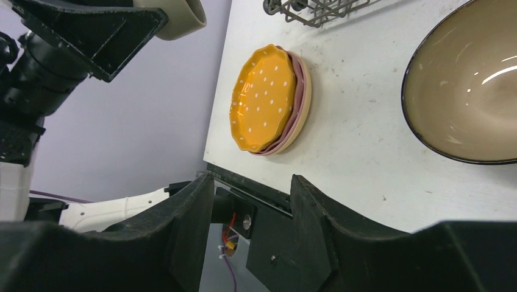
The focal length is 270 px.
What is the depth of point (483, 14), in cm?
20.4
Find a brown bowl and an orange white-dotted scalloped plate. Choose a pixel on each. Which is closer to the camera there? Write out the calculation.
Brown bowl: at (460, 78), depth ~ 23.3 cm
Orange white-dotted scalloped plate: at (263, 97), depth ~ 48.8 cm
Comparison: 23.3 < 48.8
Closer: brown bowl
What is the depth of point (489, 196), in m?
0.224
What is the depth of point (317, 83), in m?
0.440
